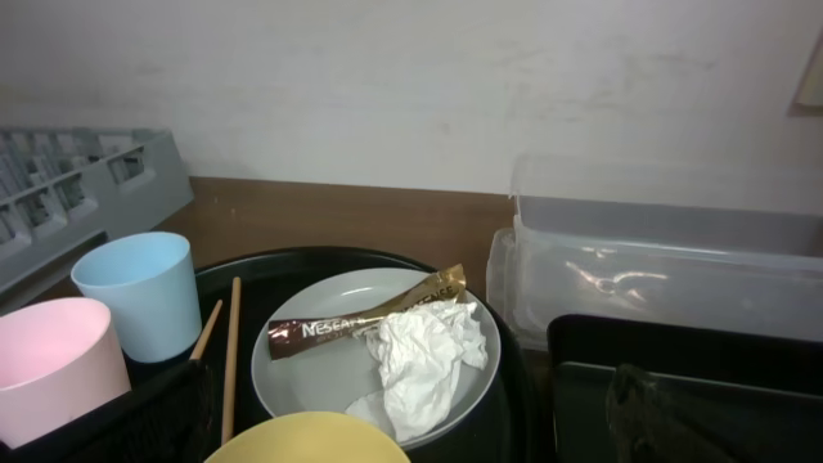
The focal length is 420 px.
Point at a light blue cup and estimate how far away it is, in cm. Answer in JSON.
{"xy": [156, 293], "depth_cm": 29.8}
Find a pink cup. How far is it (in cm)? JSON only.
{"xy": [64, 374], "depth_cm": 21.9}
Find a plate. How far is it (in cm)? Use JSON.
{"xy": [313, 381], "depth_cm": 31.2}
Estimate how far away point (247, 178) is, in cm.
69.5
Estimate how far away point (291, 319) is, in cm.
35.4
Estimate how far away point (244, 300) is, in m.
0.40
